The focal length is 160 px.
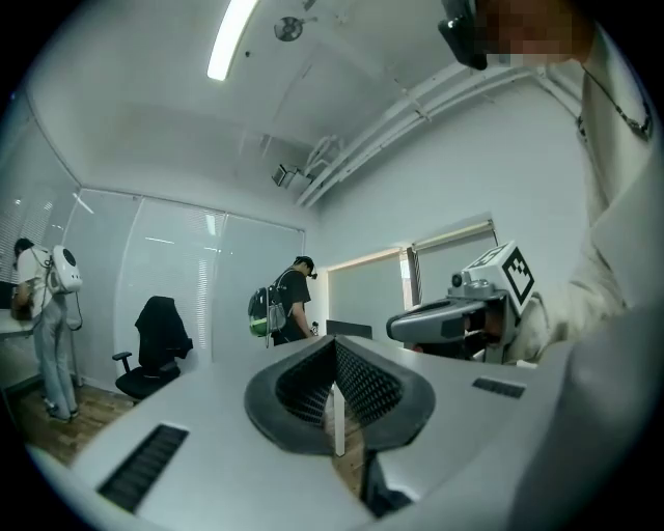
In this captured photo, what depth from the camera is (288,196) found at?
8.112 ft

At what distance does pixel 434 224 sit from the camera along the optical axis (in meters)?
1.15

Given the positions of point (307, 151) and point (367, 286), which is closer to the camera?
point (367, 286)

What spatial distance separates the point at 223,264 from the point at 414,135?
271.5cm

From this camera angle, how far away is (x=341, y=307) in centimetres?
212.9

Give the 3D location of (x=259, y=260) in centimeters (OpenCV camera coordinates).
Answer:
(-101.8, -3.2, 200.2)

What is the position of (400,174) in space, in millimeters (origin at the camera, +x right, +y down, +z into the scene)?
(704, -951, 1483)

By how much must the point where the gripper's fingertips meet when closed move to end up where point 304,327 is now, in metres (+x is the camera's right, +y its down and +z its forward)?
(-0.265, 0.484, 1.137)

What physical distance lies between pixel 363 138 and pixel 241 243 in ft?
6.31

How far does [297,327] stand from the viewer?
48.53 inches

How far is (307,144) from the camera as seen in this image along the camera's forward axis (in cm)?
229.5

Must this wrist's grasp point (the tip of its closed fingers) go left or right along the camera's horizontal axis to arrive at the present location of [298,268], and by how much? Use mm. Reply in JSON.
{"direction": "left", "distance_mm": 365}

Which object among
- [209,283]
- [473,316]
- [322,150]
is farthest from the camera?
[322,150]

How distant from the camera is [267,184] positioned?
7.434ft

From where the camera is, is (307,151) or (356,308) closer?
(356,308)

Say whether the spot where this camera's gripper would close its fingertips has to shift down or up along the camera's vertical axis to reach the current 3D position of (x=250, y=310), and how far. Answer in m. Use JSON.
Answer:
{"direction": "down", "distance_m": 0.344}

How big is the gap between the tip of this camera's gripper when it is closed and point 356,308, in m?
1.89

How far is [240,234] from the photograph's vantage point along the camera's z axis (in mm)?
1897

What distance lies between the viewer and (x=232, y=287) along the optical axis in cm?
171.1

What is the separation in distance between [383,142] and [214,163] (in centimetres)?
231.7

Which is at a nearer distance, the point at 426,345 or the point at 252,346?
the point at 426,345

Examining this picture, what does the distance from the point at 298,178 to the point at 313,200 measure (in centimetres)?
43.4

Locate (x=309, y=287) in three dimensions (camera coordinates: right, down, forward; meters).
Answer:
(-0.390, 0.378, 2.361)

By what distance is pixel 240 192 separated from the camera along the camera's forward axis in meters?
1.98

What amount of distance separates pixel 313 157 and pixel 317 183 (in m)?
0.45

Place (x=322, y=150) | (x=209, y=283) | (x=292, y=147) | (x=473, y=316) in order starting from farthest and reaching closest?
(x=292, y=147) → (x=322, y=150) → (x=209, y=283) → (x=473, y=316)

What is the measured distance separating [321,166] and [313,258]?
150.7 centimetres
